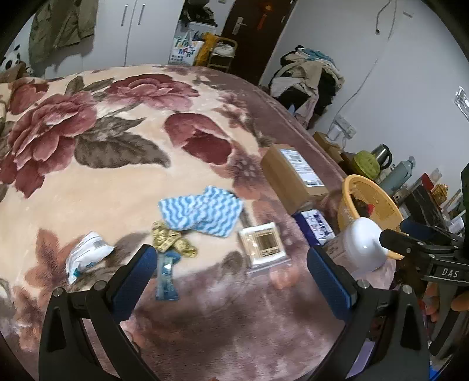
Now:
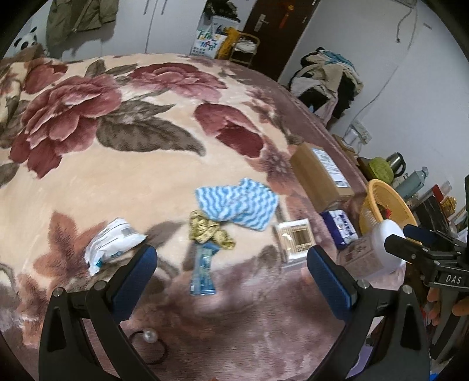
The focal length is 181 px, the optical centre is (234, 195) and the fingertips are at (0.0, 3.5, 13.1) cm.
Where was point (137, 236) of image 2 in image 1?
[107, 247]
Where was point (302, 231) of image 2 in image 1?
[267, 235]
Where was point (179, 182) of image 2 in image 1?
[146, 194]
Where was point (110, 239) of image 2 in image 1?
[84, 251]
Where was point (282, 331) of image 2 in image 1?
[251, 335]
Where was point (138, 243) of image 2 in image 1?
[107, 254]
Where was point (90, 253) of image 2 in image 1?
[68, 264]
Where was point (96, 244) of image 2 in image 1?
[73, 256]
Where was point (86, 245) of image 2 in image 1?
[66, 257]
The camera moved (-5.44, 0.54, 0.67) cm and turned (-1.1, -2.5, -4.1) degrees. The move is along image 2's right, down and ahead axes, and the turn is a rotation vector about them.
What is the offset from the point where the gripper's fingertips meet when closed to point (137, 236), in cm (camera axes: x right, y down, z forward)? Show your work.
Match in image 1: (107, 247)
Lens distortion: too large to triangulate
Estimated depth ≈ 21.5 cm
Right of the camera ≈ -12.9 cm
Down from the camera ≈ 5.4 cm
Offset = (right, down, depth) - fingertips = (-12.9, 5.4, 21.5) - (0.0, 3.5, 13.1) = (-12.9, 1.9, 8.4) cm
Is that point where the fingertips would close? no
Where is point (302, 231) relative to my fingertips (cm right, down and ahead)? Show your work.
Match in image 1: (267, 235)
Lens distortion: too large to triangulate
Estimated depth ≈ 30.7 cm
Right of the camera ≈ 12.4 cm
Down from the camera ≈ 6.3 cm
Offset = (right, down, depth) - fingertips = (12.4, 6.3, 30.7) - (0.0, 3.5, 13.1) = (12.4, 2.8, 17.6) cm
Is that point where the fingertips would close? no
